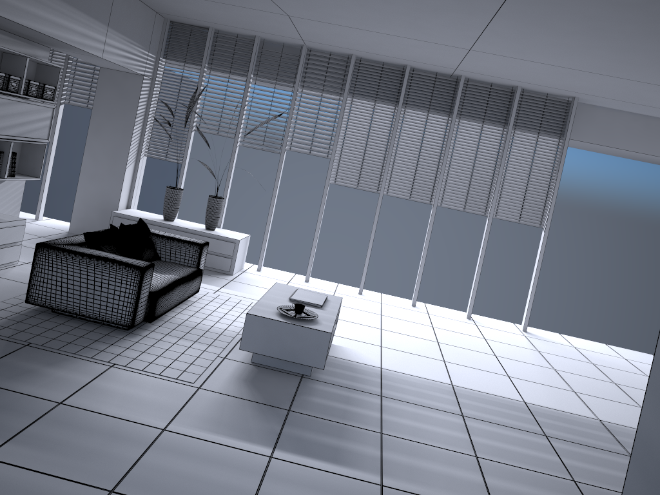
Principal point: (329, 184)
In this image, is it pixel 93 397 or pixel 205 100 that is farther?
pixel 205 100

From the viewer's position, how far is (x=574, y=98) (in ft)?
23.5

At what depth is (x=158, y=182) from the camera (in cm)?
1880

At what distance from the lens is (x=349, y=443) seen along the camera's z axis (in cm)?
338

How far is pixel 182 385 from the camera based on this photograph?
3677 millimetres

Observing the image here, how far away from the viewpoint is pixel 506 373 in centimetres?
537

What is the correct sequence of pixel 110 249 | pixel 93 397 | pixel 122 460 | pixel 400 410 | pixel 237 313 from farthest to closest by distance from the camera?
pixel 237 313 → pixel 110 249 → pixel 400 410 → pixel 93 397 → pixel 122 460

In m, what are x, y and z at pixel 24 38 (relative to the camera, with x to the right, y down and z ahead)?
(-3.15, -1.50, 5.86)

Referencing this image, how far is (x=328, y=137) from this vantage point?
7587 mm

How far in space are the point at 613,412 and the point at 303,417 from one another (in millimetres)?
2980

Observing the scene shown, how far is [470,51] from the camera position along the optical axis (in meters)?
5.97

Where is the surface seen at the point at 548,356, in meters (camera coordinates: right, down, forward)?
(2.42, 1.91, 6.29)

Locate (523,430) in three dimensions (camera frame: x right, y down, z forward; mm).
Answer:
(1397, 1778, 4097)

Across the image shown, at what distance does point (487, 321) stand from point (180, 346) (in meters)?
4.45

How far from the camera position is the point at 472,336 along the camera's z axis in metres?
6.51

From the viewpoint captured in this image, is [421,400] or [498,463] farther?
[421,400]

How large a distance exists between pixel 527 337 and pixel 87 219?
5.83 m

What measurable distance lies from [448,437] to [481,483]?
52cm

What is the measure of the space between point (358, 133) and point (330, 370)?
12.3 feet

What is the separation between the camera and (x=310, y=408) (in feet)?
12.2

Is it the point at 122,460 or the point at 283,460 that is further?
the point at 283,460

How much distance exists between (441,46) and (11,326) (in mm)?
4689

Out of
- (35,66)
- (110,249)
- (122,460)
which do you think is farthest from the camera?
(35,66)
